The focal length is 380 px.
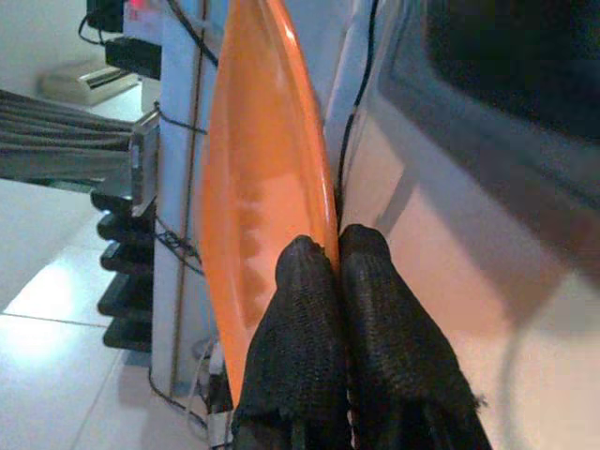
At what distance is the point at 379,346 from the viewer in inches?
2.39

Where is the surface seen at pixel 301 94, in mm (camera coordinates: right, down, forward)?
(0, -32, 90)

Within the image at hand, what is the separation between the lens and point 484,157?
7.51 inches

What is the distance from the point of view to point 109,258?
0.63m

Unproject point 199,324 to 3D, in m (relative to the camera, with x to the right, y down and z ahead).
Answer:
(-0.181, 0.172, 0.659)

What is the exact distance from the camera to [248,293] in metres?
0.22

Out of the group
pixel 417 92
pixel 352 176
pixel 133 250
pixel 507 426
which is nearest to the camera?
pixel 507 426

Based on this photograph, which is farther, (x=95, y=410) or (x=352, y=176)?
(x=95, y=410)

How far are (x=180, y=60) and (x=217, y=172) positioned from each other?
255 millimetres

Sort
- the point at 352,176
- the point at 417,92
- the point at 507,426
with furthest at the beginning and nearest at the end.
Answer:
the point at 352,176 → the point at 417,92 → the point at 507,426

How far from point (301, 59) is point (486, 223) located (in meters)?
0.13

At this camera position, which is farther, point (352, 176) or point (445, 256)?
point (352, 176)

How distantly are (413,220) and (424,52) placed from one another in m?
0.15

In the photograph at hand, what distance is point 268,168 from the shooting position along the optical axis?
18.4 centimetres

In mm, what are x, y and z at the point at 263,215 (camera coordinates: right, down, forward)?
(-20, -6, 195)

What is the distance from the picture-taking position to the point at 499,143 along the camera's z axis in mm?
181

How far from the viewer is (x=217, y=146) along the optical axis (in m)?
0.23

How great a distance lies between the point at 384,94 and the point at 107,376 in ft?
2.43

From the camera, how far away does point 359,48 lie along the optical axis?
0.43 meters

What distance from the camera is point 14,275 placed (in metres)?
0.93

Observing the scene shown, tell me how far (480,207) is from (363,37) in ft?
1.05

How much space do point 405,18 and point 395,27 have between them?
0.02 m

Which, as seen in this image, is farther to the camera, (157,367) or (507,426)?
(157,367)
